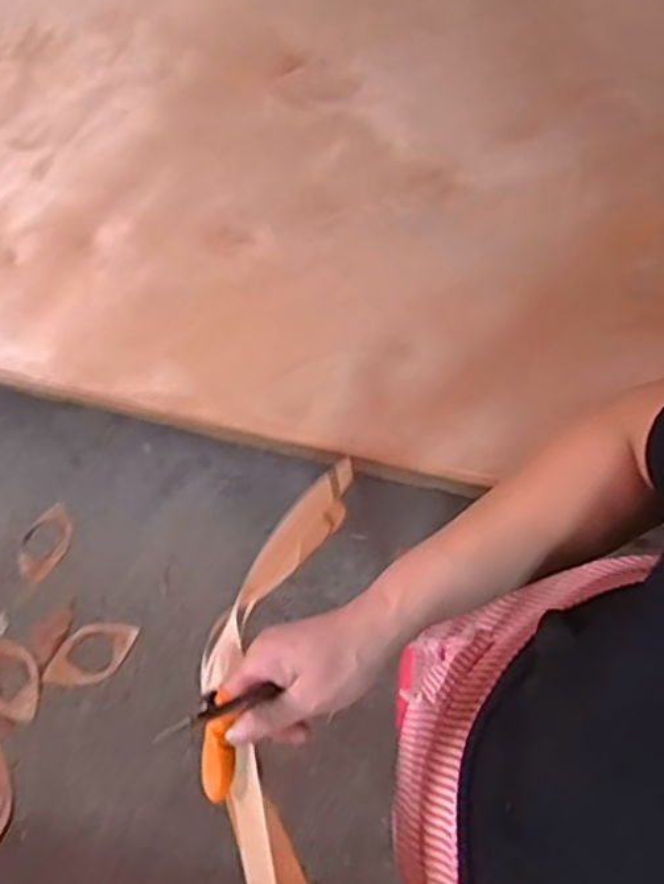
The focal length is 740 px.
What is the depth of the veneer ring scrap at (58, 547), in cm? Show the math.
Opposite edges: (69, 513), (18, 576)
True size ≈ 15.7 cm
Size in the image = sqrt((69 - 18)^2 + (576 - 513)^2) = 81 px
Distance = focal length * true size / size in the image = 740 * 15.7 / 81 = 143.4 cm
